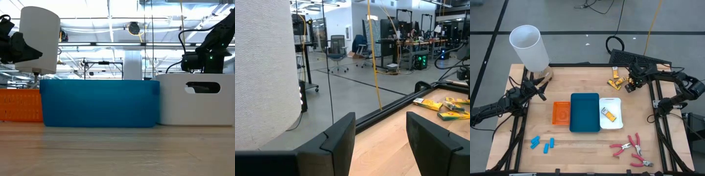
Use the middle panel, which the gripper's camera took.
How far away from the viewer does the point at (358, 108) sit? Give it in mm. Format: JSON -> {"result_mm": 2423}
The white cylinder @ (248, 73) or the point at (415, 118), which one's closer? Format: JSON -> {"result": "point at (415, 118)"}
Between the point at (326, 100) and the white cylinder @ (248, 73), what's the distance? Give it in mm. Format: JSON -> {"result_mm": 2704}
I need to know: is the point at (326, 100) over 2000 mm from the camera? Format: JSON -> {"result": true}
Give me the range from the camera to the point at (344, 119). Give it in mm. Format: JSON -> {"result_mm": 92}
